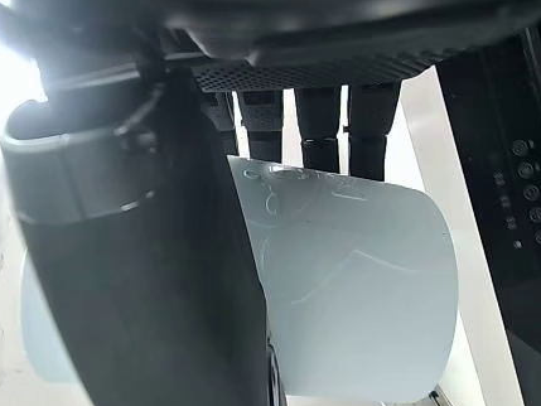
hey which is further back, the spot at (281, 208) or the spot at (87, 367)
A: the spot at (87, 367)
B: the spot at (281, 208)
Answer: B
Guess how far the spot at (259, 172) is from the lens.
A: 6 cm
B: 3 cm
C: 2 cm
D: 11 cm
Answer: D
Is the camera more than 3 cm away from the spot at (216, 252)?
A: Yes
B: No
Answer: A
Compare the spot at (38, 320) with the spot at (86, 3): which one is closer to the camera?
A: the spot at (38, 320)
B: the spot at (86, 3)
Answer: B
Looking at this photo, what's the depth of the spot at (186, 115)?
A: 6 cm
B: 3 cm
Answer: A
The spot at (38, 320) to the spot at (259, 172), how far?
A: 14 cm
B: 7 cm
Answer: B
